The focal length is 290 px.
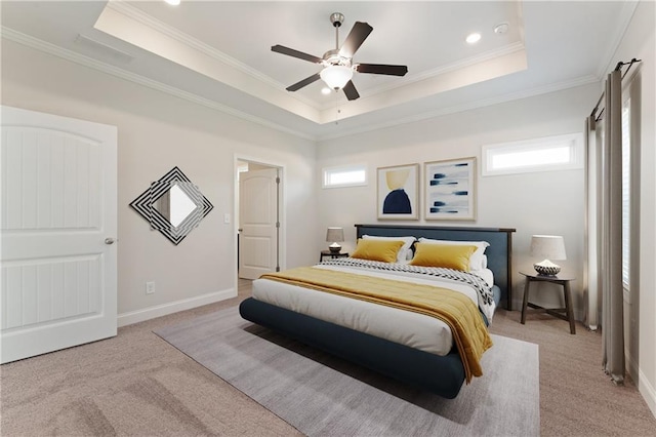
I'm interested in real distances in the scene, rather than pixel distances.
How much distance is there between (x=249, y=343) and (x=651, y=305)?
3.01 metres

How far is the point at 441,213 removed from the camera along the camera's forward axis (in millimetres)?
4344

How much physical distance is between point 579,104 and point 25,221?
5.78 meters

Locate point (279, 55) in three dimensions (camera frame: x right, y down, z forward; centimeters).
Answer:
(-57, -191, 346)

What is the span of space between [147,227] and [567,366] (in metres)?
4.36

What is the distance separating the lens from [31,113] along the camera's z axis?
8.39 feet

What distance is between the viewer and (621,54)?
2.51m

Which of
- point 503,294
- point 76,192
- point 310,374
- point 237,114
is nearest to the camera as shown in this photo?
point 310,374

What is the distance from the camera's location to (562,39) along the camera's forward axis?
2.67 meters

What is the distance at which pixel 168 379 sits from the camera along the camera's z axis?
220 centimetres

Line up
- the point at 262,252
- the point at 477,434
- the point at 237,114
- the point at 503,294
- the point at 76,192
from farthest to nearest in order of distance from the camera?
the point at 262,252 → the point at 237,114 → the point at 503,294 → the point at 76,192 → the point at 477,434

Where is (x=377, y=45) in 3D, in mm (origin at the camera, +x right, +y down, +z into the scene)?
(548, -1903, 3238)

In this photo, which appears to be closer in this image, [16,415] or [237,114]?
[16,415]

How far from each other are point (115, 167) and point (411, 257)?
3713 millimetres

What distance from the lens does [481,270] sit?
3.51m

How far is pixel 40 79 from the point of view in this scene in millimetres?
2754

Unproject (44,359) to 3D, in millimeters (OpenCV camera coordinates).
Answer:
(-2412, 1200, 2502)

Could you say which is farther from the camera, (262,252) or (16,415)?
(262,252)

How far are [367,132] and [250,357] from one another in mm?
4012

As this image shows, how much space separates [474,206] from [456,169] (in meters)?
0.58

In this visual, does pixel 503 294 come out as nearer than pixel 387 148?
Yes

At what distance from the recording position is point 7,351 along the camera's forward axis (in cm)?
244

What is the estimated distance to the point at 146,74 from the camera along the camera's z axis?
10.9 ft
